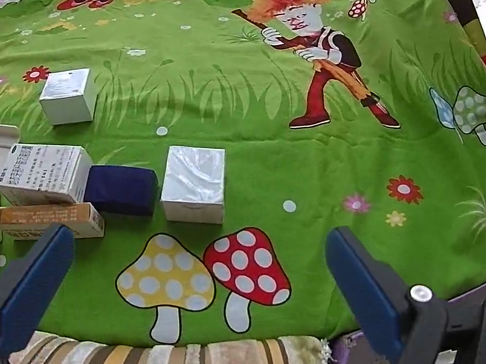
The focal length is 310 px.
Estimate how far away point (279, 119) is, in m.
0.274
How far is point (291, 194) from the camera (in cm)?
22.8
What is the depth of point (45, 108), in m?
0.262
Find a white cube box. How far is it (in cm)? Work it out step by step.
Position in the image: (194, 171)
Opposite edges: (191, 221), (196, 147)
Size in pixels = √((196 - 191)² + (221 - 147)²) = 74 px
True size ≈ 5.1 cm
Depth = focal length × true size / size in pixels = 310 × 5.1 / 74 = 21.4 cm
